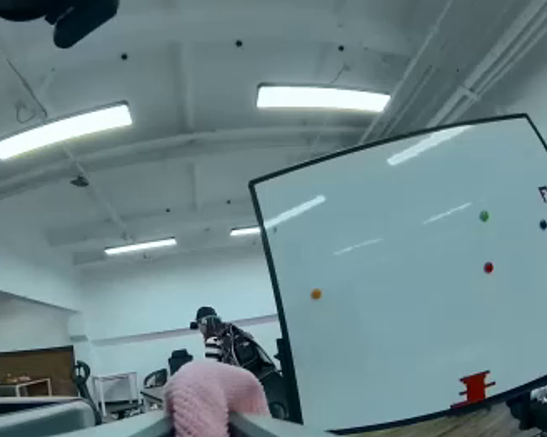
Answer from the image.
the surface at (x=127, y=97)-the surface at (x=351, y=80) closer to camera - the surface at (x=127, y=97)
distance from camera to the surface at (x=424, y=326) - 0.7 meters
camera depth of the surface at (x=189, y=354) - 4.3 meters
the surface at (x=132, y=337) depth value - 4.1 meters
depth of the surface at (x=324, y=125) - 3.3 meters
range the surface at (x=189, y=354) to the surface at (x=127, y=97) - 4.4 meters
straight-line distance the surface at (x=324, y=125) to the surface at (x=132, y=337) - 4.9 meters
